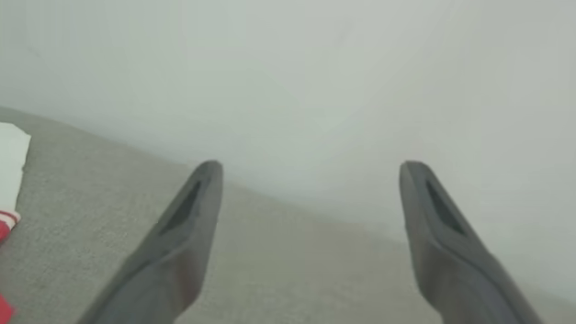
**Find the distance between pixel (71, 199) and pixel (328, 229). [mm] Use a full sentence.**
The straight-line distance between pixel (71, 199) and pixel (328, 229) is 204 mm.

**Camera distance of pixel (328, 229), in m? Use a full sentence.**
Looking through the camera, pixel (328, 229) is about 0.399 m away.

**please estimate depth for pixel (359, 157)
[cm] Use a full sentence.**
The estimated depth of pixel (359, 157) from the camera is 50.4 cm.

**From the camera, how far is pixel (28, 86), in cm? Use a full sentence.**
The estimated depth of pixel (28, 86) from the camera is 49.1 cm.

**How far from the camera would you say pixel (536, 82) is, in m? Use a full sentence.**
From the lens, pixel (536, 82) is about 0.453 m away.

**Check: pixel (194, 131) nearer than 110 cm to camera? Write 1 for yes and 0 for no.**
1

